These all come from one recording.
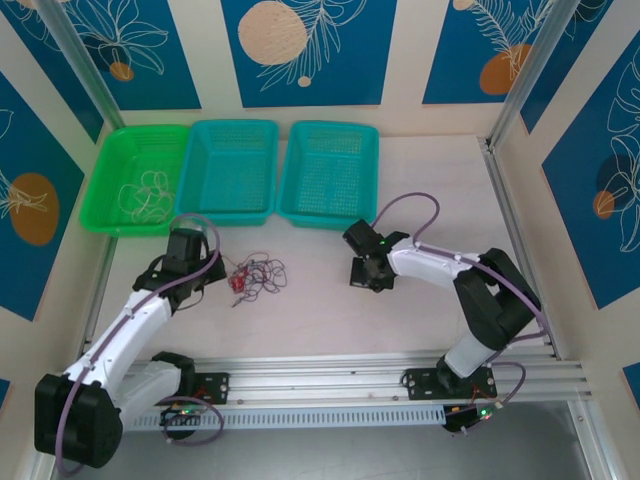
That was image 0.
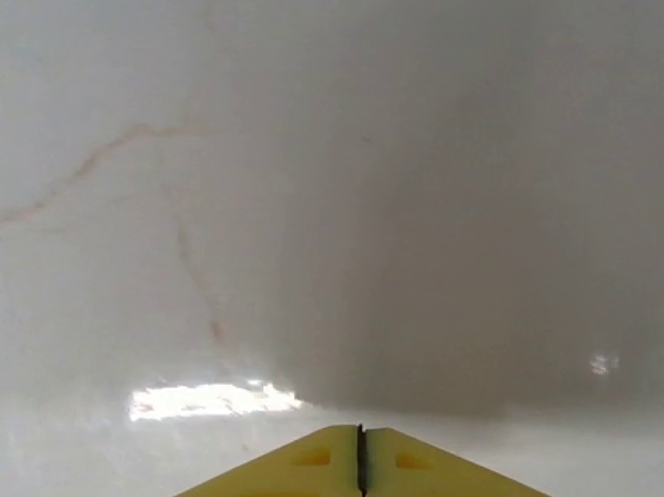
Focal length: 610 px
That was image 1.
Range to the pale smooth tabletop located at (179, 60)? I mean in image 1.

The pale smooth tabletop located at (179, 60) sits about 0.092 m away.

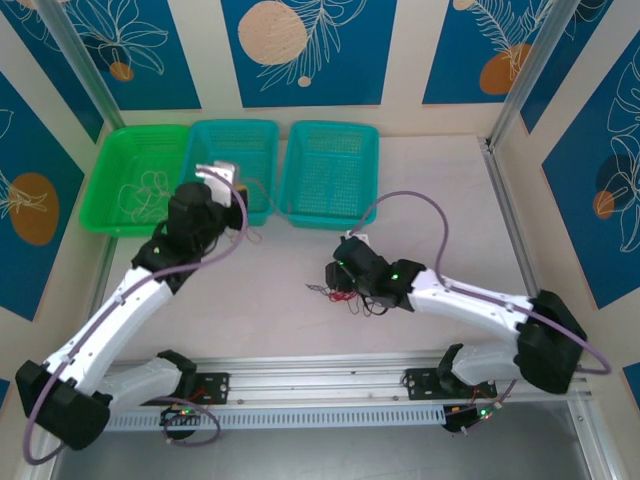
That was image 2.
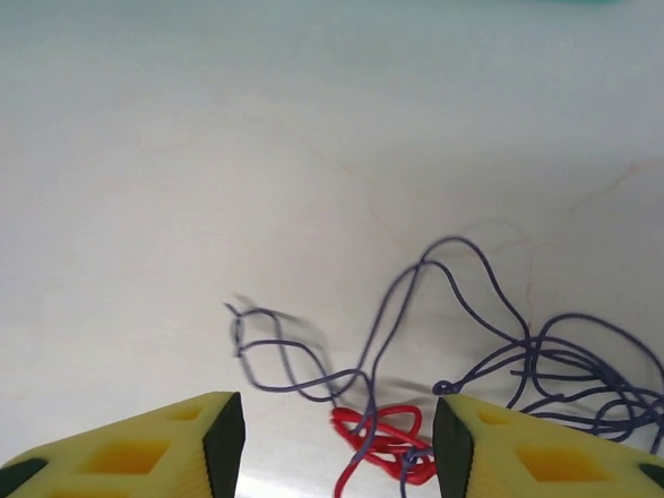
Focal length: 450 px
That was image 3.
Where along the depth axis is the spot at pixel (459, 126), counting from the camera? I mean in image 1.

0.088 m from the camera.

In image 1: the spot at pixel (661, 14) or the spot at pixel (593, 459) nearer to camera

the spot at pixel (661, 14)

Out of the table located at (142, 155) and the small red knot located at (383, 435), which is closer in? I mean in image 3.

The small red knot is in front.

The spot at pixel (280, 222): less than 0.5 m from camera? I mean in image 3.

Yes

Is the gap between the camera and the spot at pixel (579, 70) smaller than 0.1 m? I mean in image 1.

Yes

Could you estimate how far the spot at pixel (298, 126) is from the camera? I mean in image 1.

0.092 m, roughly.

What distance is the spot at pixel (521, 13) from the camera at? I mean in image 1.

I'd estimate 0.083 m.

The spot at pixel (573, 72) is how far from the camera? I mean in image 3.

It's roughly 0.190 m from the lens.

